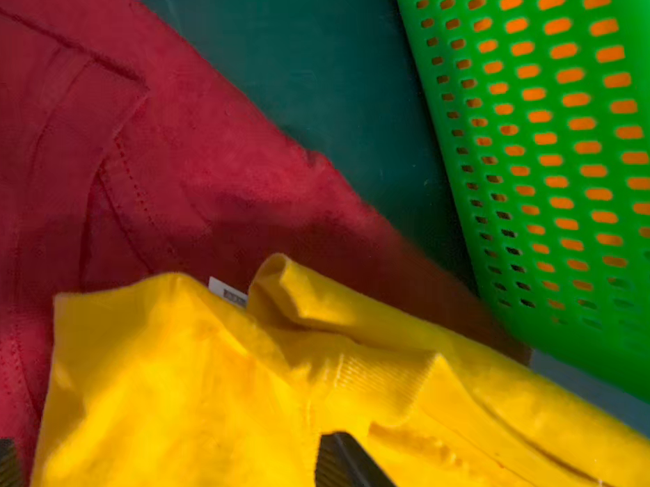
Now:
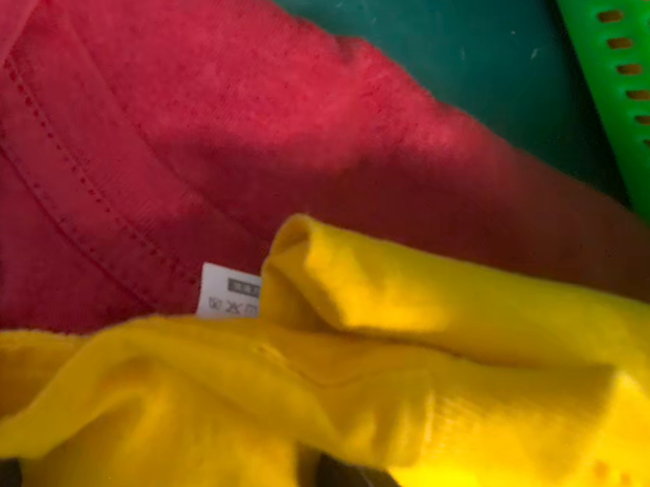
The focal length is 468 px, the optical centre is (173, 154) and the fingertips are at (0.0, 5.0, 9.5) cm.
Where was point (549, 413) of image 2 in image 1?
[401, 369]
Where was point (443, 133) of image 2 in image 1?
[363, 221]
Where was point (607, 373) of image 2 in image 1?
[431, 354]
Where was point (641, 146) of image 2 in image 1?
[483, 253]
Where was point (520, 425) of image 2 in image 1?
[386, 374]
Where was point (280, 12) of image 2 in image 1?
[277, 130]
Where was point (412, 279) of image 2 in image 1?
[339, 296]
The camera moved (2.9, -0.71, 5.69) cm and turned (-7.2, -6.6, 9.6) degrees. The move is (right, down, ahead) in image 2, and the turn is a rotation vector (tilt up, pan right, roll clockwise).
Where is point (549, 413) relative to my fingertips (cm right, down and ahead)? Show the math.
In image 1: (401, 369)
Lens distortion: small
Without the rotation = (401, 369) rotated by (7.2, 6.6, -9.6) degrees = (489, 268)
Parallax in y = 268 − 413 = -145 px
Pixels from centre = 268 − 154 = 114 px
Depth = (focal length × move down − pixels from centre × move ahead) ÷ parallax = (468 × (-0.71) − 114 × 5.69) ÷ (-145) = (-332.28 − 648.66) ÷ (-145) = -980.94 ÷ (-145) = 6.8 cm
Right of the camera ≈ 5.5 cm
Down from the camera ≈ 3.5 cm
From the fingertips = (right, down, depth) − fingertips = (5.5, 3.5, 6.8) − (0.0, 5.0, 9.5) = (5.5, -1.5, -2.7) cm
If I closed now, would that point be between the fingertips? no
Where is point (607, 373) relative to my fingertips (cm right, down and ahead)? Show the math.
In image 1: (431, 354)
Lens distortion: small
Without the rotation = (431, 354) rotated by (7.2, 6.6, -9.6) degrees = (521, 249)
Parallax in y = 249 − 373 = -124 px
Pixels from centre = 249 − 154 = 95 px
Depth = (focal length × move down − pixels from centre × move ahead) ÷ parallax = (468 × (-0.71) − 95 × 5.69) ÷ (-124) = (-332.28 − 540.55) ÷ (-124) = -872.83 ÷ (-124) = 7.0 cm
Right of the camera ≈ 6.6 cm
Down from the camera ≈ 3.1 cm
From the fingertips = (right, down, depth) − fingertips = (6.6, 3.1, 7.0) − (0.0, 5.0, 9.5) = (6.6, -1.9, -2.5) cm
If I closed now, would that point be between the fingertips? no
